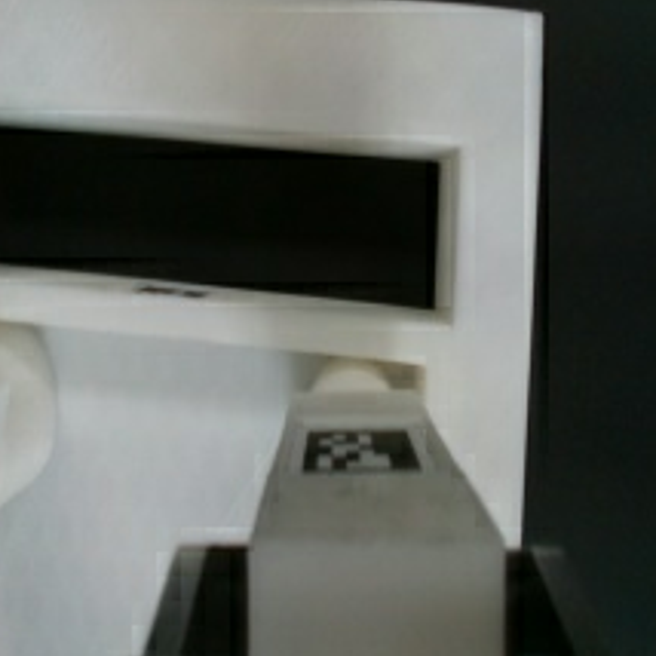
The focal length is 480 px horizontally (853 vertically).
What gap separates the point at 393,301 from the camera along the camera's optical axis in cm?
15.8

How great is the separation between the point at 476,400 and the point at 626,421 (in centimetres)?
6.4

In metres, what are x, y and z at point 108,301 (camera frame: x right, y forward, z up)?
(-0.060, 0.135, 0.004)

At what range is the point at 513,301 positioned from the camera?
0.425 feet

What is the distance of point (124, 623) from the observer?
0.17 metres

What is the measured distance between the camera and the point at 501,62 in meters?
0.13

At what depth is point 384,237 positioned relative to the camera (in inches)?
6.18

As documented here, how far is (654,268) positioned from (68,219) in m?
0.19

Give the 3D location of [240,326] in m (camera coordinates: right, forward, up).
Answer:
(-0.024, 0.133, 0.000)

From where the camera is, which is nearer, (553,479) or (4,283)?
(4,283)

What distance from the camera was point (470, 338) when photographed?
0.428 feet

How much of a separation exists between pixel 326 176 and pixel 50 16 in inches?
3.16

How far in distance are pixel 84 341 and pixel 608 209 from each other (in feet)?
0.56

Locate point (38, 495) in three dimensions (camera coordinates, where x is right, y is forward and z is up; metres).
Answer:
(-0.097, 0.165, -0.032)

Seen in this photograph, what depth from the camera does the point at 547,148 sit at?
0.506 ft

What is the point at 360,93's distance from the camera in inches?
5.05

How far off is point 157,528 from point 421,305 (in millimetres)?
98

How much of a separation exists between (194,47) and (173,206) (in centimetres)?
3.9

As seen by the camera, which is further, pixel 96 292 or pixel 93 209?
pixel 93 209

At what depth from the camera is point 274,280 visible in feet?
0.52

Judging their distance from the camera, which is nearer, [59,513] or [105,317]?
[105,317]
